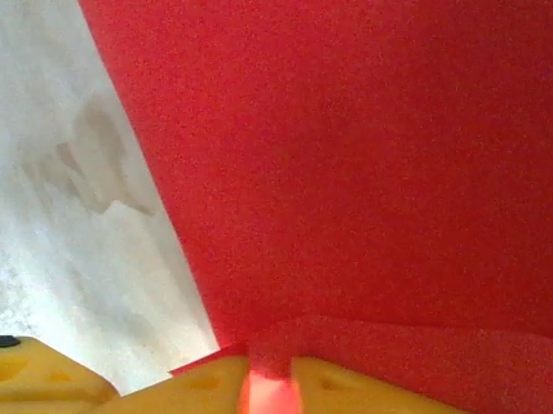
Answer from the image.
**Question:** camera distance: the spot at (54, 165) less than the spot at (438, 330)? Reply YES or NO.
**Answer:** NO

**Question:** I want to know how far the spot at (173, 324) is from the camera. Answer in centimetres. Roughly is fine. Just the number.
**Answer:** 13

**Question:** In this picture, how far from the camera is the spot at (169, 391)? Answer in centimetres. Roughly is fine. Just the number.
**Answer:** 8

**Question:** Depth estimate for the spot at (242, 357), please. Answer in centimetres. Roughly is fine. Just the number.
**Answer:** 9

